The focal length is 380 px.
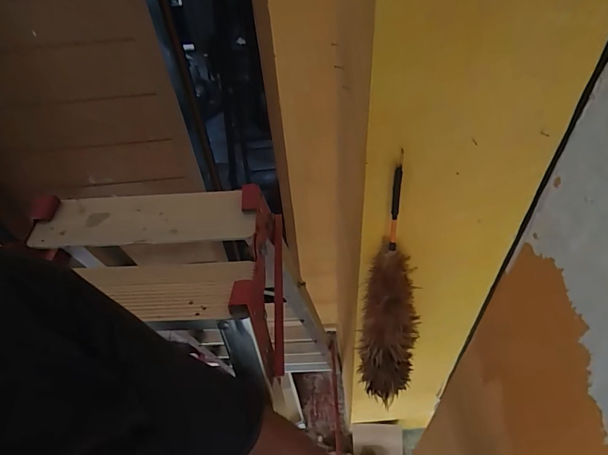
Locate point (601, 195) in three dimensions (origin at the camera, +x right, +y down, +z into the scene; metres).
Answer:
(0.177, -0.019, 0.227)

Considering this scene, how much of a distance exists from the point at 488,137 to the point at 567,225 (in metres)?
0.562

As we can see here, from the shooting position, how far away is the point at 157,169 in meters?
1.638

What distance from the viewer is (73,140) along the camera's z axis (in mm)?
1638

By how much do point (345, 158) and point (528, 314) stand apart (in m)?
1.246

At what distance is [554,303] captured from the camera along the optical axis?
33.2 cm

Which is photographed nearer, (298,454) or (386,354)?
(298,454)

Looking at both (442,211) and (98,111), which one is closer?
(442,211)

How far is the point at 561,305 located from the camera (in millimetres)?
325

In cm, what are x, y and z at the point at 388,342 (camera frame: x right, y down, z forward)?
(24.7, 33.7, 111.6)

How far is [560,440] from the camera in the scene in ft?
1.073

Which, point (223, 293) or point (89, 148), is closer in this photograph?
point (223, 293)

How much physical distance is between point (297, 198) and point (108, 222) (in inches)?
54.41

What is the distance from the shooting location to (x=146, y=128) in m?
1.534

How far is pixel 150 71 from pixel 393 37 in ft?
3.404

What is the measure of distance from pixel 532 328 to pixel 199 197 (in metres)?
0.406

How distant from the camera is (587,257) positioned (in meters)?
0.247

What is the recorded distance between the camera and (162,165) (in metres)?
1.622

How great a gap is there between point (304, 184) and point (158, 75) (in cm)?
75.5

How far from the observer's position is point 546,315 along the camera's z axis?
0.341 meters

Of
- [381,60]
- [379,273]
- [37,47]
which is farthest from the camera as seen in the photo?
[37,47]

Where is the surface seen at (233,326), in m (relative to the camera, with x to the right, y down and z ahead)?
(-0.072, 0.102, 0.391)

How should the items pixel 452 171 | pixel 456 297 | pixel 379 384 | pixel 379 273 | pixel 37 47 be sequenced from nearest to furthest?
pixel 452 171 < pixel 379 273 < pixel 456 297 < pixel 379 384 < pixel 37 47
